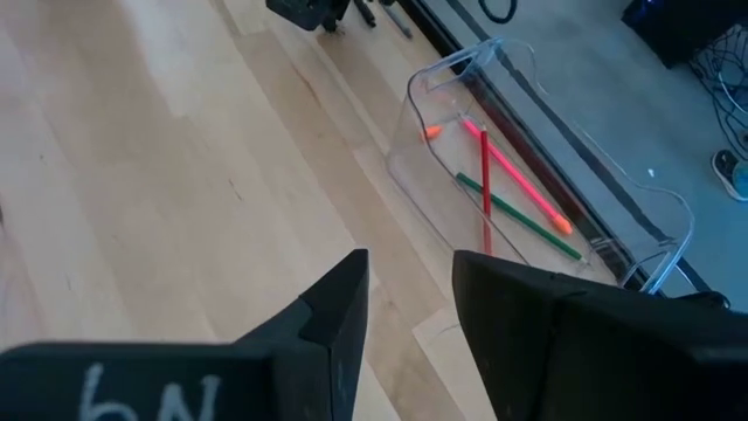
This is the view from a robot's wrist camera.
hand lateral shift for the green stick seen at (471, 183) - right 0.09 m
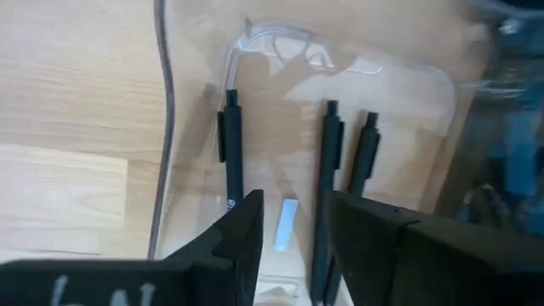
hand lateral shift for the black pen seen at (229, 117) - left 0.04 m
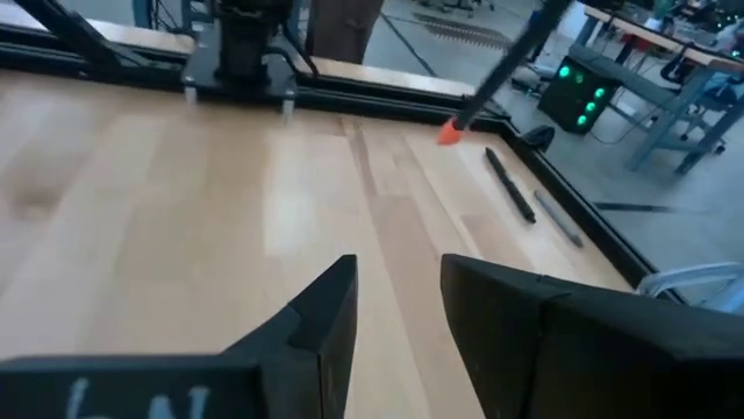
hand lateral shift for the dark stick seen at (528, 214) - right 0.15 m
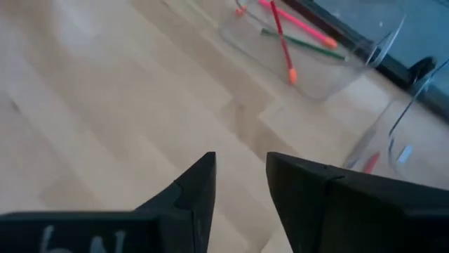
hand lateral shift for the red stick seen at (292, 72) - right 0.10 m
